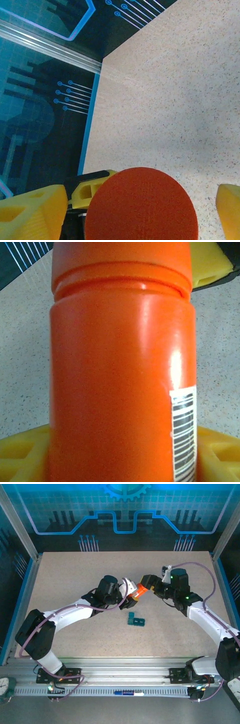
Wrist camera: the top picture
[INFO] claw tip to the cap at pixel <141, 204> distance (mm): 5
